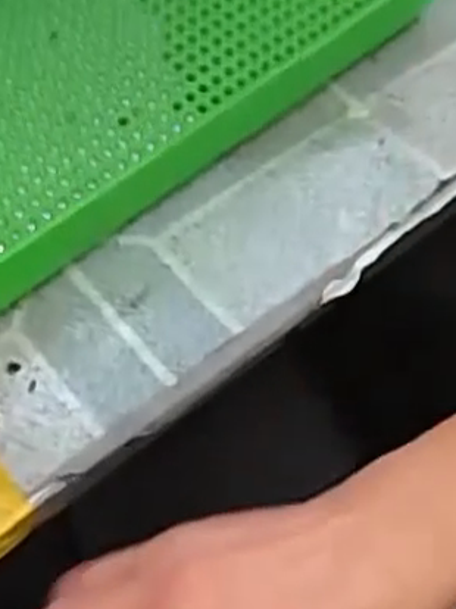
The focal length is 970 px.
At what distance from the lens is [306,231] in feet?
1.186

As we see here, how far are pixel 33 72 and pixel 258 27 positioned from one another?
0.093 m

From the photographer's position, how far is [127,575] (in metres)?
0.308

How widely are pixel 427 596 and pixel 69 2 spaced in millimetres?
256

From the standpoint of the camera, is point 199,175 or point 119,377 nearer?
point 119,377

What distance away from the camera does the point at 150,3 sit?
1.283 ft

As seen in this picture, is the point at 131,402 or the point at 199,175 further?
the point at 199,175

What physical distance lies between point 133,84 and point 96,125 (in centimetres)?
2.4

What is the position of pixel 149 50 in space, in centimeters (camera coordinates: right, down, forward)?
(-3.1, -9.8, 37.7)

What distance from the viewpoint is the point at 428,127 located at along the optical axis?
1.290ft

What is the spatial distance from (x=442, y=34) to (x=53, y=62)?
0.164 m

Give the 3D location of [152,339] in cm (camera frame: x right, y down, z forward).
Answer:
(-2.6, 1.2, 33.2)

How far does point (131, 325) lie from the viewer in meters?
0.331

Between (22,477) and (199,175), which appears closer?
(22,477)

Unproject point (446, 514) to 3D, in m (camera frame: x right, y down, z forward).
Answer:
(0.068, 0.066, 0.311)

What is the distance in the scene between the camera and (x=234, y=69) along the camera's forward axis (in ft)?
1.247

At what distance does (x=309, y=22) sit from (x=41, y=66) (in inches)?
4.37

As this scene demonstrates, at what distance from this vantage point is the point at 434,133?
392 mm

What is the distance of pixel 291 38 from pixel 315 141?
0.150 ft

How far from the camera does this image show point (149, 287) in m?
0.341

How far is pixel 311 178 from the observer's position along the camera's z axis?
0.374m
